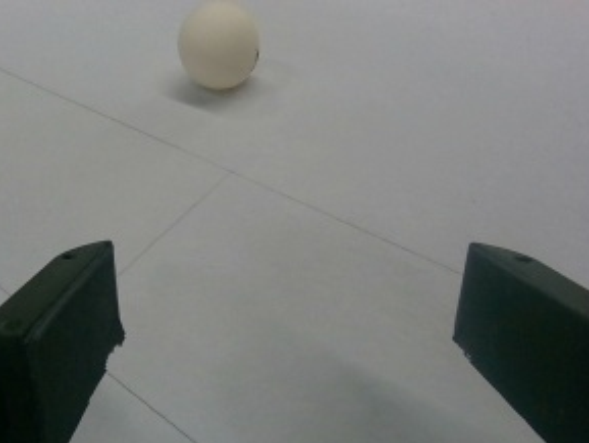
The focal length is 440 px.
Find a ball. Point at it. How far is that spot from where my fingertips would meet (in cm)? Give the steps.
Where the fingertips would meet: at (280, 270), depth ≈ 11.2 cm
Ball: at (219, 43), depth ≈ 20.1 cm
Forward = object depth - fingertip depth = 20.1 - 11.2 = 8.9 cm
Right of the fingertips ≈ -2.1 cm
Down from the fingertips ≈ -9.8 cm
Distance = sqrt(forward^2 + right^2 + down^2) = sqrt(8.9^2 + (-2.1)^2 + (-9.8)^2) = 13.4 cm
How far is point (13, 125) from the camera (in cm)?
21.5
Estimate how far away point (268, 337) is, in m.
0.14
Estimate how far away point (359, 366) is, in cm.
12.9
